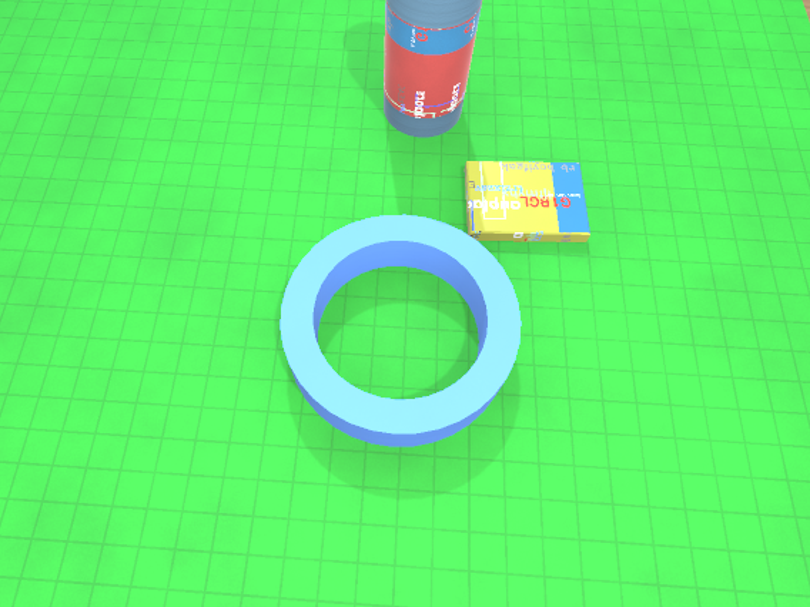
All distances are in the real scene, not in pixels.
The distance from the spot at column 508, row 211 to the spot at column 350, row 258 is 86 mm.
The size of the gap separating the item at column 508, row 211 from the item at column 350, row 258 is 11 mm.
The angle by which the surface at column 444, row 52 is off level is 90 degrees.
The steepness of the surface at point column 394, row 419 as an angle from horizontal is 0 degrees.
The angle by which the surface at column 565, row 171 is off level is 0 degrees.
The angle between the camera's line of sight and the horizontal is 64 degrees.
